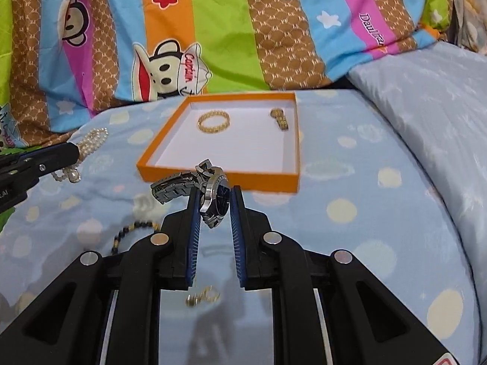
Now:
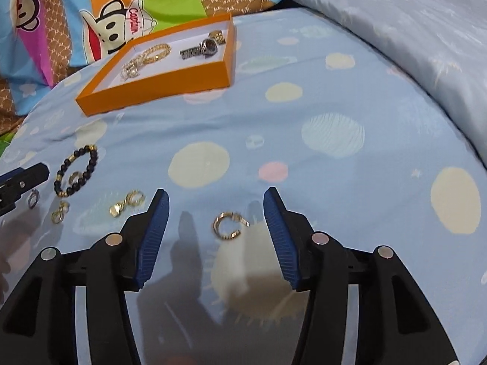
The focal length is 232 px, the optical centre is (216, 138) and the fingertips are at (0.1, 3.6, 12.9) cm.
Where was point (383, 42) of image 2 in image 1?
[428, 163]
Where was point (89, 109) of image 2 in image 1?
[148, 177]
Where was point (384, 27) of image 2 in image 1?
[433, 147]
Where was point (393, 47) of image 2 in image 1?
[435, 170]
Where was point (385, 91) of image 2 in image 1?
[419, 217]
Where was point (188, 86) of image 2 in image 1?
[257, 184]
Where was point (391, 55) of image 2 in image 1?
[432, 176]
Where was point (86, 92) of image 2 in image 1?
[147, 160]
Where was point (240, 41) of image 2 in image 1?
[302, 131]
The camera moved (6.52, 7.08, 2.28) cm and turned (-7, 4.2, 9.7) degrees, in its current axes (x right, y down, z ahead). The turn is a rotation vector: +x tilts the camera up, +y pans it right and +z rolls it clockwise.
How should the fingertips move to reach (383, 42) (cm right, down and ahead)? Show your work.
Match in image 1: (428, 163)
Lens distortion: too large to triangulate
Depth by eye ≈ 19.7 cm
Right of the camera ≈ 19.1 cm
Down from the camera ≈ -10.9 cm
From the fingertips = (right, down, depth) - fingertips = (19.1, -10.9, 19.7) - (0.1, 3.6, 12.9) = (19.0, -14.5, 6.8) cm
Would closing now pinch that exact spot? no
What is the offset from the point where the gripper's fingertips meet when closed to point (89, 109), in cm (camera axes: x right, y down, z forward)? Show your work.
Match in image 1: (148, 177)
Lens distortion: too large to triangulate
Depth by eye ≈ 27.7 cm
Right of the camera ≈ -17.2 cm
Down from the camera ≈ -3.8 cm
From the fingertips = (right, down, depth) - fingertips = (-17.2, -3.8, 27.7) - (0.1, 3.6, 12.9) = (-17.3, -7.4, 14.8) cm
Would closing now pinch that exact spot? no
